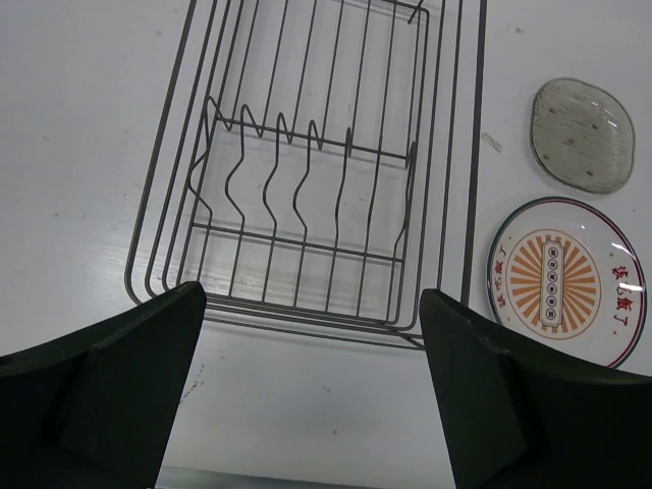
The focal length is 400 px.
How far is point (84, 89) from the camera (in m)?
0.391
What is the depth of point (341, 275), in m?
0.408
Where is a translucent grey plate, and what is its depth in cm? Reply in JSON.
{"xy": [583, 137], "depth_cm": 49.8}
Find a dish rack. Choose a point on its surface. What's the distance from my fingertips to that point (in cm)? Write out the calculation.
Where the fingertips would meet: pixel (309, 293), depth ≈ 14.9 cm
Dish rack: pixel (286, 188), depth ≈ 41.3 cm
Forward = object depth - fingertip depth = 41.3 - 14.9 = 26.4 cm
Right of the fingertips ≈ -3.4 cm
Down from the fingertips ≈ -7.8 cm
Straight-line distance = √(forward² + right² + down²) = √(26.4² + (-3.4)² + (-7.8)²) = 27.7 cm
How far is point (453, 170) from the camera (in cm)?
45.5
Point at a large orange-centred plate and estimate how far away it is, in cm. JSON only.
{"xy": [566, 282], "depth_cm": 45.4}
